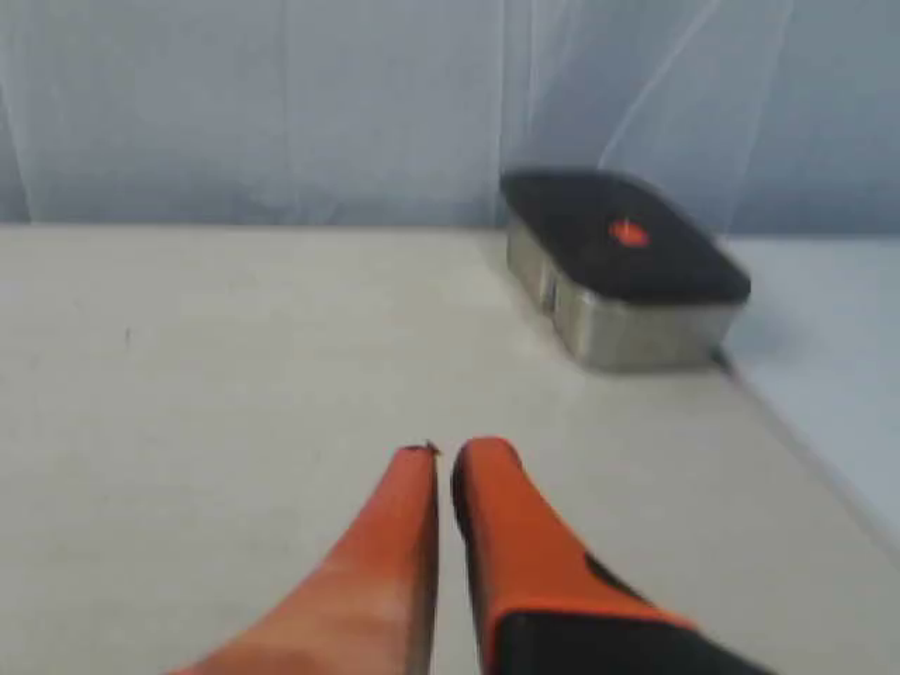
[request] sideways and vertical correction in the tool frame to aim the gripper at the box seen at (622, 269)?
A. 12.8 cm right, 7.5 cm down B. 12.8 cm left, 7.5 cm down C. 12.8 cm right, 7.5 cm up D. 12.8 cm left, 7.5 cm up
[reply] A
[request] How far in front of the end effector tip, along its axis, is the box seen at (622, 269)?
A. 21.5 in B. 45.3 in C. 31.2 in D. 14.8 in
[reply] D
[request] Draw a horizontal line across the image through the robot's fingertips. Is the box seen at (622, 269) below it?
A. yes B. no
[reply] B
